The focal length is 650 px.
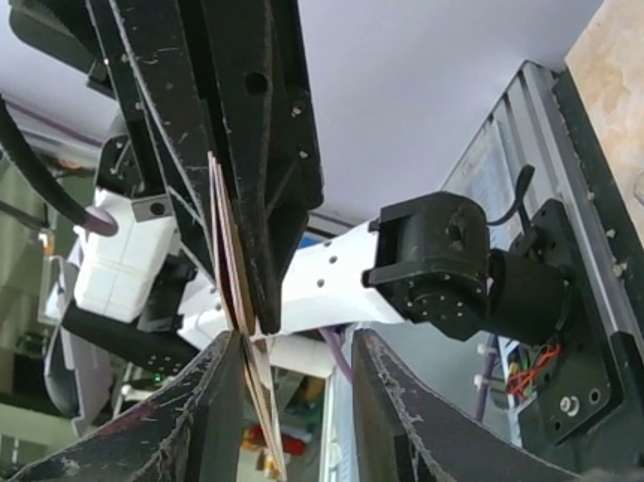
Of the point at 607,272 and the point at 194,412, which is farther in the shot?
the point at 607,272

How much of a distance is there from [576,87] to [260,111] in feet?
1.462

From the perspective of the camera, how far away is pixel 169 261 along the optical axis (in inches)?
21.98

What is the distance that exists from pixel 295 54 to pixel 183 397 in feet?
0.590

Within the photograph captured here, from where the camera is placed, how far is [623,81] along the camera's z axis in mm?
507

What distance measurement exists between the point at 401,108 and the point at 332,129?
0.276 ft

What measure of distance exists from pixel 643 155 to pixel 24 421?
4708 millimetres

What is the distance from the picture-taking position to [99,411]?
26.63 inches

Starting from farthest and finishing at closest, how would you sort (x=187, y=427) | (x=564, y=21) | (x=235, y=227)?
(x=564, y=21) → (x=235, y=227) → (x=187, y=427)

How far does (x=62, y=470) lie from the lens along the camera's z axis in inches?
2.74

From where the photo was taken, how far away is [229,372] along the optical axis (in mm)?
116

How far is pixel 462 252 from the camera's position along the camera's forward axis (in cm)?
43.0

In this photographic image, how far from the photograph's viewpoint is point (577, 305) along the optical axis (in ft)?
1.518

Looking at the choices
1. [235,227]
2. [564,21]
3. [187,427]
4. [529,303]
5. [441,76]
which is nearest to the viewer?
[187,427]

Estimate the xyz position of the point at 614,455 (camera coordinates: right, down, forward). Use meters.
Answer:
(0.179, 0.132, 0.393)

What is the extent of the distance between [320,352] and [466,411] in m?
0.434

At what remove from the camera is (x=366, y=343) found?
0.130 m

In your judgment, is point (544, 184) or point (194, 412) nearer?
point (194, 412)

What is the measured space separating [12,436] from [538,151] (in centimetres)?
462.2

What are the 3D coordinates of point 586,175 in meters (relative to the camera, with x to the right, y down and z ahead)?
(0.224, -0.056, 0.550)

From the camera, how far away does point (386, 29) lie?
0.678 metres

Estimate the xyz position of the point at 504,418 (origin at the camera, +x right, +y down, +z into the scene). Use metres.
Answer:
(0.147, 0.143, 0.519)
